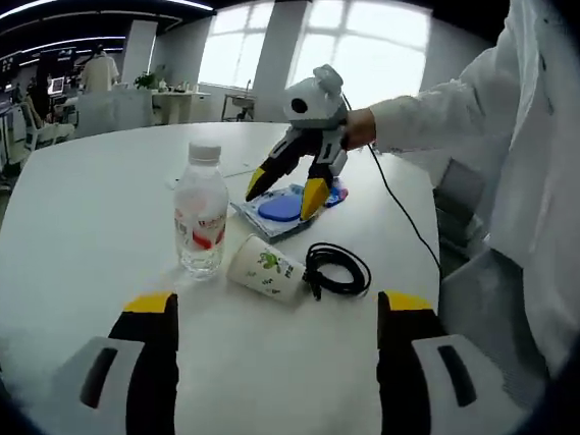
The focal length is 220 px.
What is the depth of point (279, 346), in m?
0.202
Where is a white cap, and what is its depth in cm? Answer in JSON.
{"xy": [203, 152], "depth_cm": 18.6}
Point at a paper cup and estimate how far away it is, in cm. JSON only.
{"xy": [259, 267], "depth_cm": 23.8}
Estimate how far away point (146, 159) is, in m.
0.533
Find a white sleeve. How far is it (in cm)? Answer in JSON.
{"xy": [440, 122], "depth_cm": 23.7}
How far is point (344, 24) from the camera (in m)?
2.008
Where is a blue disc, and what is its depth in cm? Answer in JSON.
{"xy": [282, 209], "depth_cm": 44.5}
